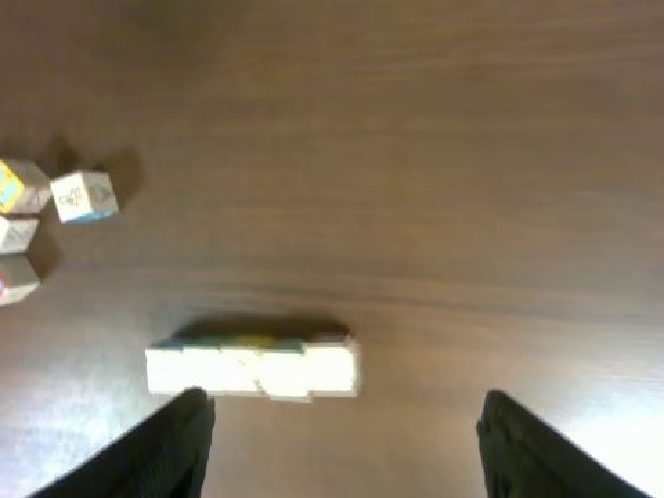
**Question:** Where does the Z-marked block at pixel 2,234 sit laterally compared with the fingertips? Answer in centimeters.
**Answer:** 25.5 cm to the left

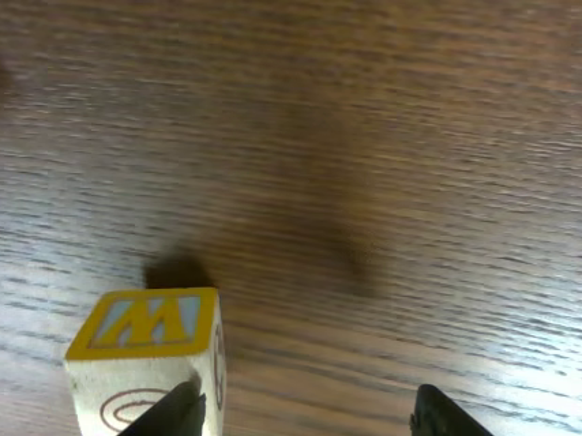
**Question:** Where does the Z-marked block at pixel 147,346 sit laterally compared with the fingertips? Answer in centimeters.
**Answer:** 3.4 cm to the left

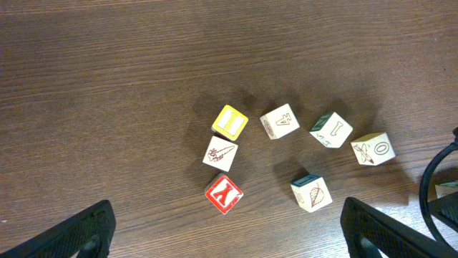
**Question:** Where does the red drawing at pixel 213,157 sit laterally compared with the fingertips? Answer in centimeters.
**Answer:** 1.7 cm to the left

